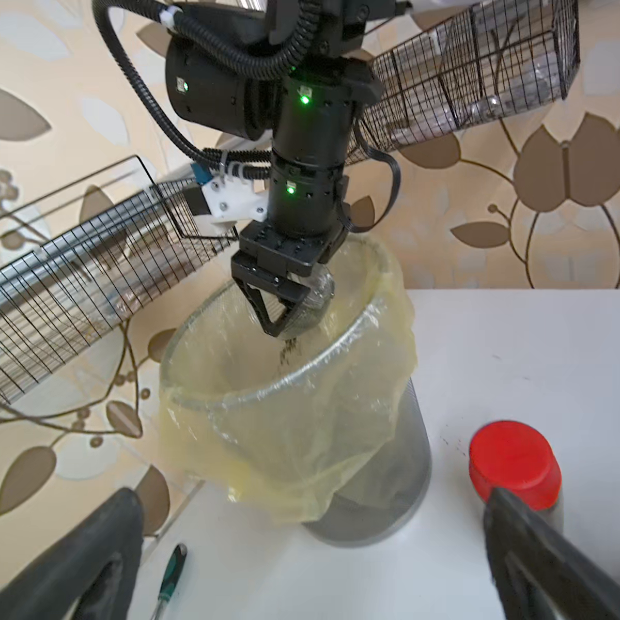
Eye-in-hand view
Distance from the claw tips to the jar at (512, 459) is estimated at 26.8 cm.
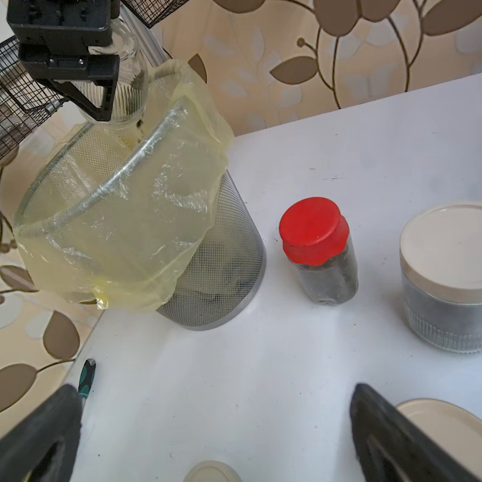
Distance from the claw tips to the jar at (312, 226) is estimated at 22.2 cm.
